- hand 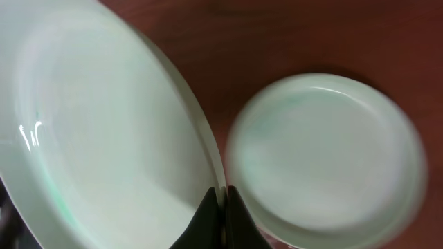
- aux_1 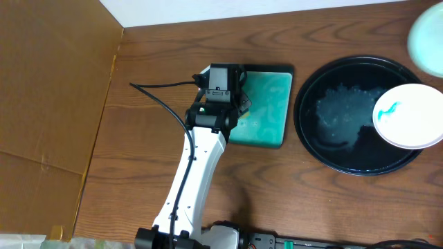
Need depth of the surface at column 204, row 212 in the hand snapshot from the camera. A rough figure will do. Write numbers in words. seven centimetres
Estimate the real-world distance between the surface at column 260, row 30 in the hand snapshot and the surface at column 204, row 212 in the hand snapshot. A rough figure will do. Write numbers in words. twenty-six centimetres
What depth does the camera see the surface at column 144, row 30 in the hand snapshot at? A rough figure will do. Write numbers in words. thirty-two centimetres
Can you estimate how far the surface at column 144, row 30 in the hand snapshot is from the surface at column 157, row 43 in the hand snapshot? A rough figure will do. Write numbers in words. three centimetres
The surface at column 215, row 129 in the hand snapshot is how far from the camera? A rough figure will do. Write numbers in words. twenty-eight centimetres
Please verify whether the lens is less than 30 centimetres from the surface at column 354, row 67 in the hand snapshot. yes
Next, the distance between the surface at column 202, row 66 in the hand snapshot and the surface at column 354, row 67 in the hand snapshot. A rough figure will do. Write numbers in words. eighteen centimetres
